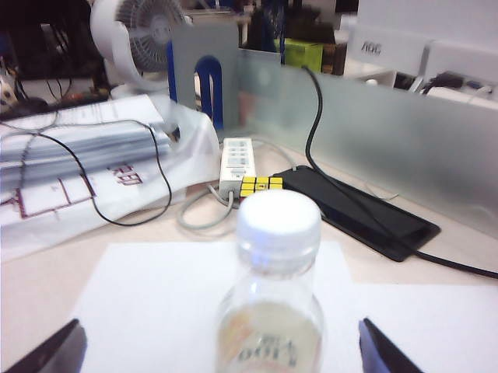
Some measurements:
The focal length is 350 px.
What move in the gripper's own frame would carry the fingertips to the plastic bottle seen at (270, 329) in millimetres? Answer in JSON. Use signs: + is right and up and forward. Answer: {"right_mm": 16, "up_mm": -77, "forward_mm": 55}
